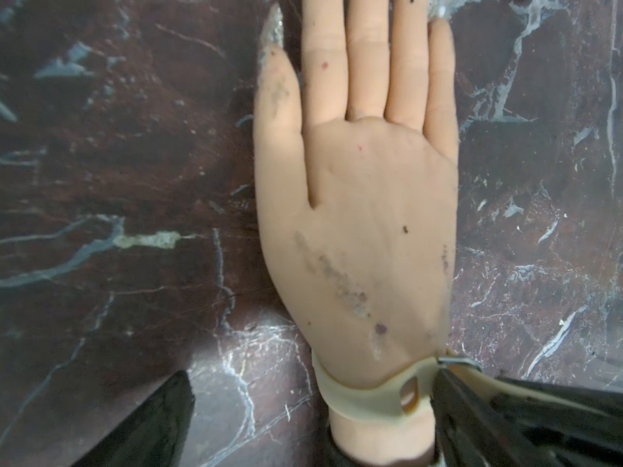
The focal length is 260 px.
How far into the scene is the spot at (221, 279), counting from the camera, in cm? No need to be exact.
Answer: 11 centimetres
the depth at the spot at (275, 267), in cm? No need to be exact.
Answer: 9 centimetres
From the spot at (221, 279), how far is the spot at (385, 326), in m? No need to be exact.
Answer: 0.07 metres
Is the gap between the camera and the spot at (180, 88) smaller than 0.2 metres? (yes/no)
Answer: yes
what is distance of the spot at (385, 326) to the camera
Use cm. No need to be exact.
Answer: 9 centimetres
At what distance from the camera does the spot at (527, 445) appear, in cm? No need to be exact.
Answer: 6 centimetres
